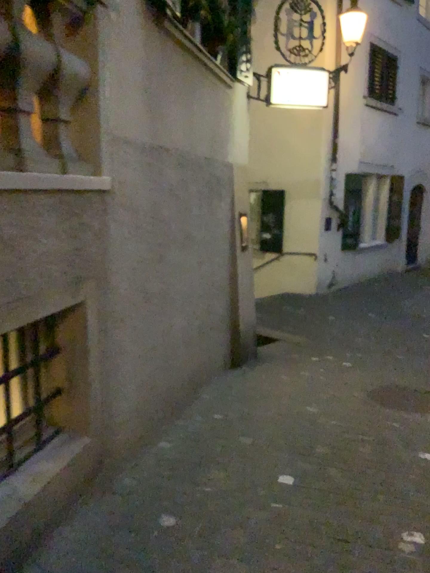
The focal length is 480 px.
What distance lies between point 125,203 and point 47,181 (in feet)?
2.50

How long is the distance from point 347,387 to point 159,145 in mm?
2959

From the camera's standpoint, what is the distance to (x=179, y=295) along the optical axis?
365 centimetres

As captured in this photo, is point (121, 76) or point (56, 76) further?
point (121, 76)

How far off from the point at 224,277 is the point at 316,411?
5.56 feet

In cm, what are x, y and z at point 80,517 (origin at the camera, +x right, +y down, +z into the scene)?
(-62, 111, 224)

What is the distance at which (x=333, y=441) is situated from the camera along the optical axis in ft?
10.9

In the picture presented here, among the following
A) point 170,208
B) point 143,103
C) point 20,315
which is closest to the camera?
point 20,315

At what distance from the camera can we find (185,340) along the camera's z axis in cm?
389

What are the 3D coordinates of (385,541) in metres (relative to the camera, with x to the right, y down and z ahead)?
(0.80, 1.23, 2.25)

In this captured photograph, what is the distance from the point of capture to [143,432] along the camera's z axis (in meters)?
3.06

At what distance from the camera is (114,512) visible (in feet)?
7.52

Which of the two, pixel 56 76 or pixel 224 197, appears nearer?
pixel 56 76

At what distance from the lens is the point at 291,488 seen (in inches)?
104

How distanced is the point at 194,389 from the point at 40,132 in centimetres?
274

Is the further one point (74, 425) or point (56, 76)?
point (74, 425)

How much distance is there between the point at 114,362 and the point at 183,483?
2.50ft

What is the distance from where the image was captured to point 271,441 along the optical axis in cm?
326

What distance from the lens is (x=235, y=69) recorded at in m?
4.83

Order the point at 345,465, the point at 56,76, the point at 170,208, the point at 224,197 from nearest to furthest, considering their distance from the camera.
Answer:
the point at 56,76 → the point at 345,465 → the point at 170,208 → the point at 224,197

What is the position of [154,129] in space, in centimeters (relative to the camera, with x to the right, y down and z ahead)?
(-37, -93, 296)

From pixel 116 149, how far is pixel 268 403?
253 centimetres

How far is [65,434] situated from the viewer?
2275 millimetres
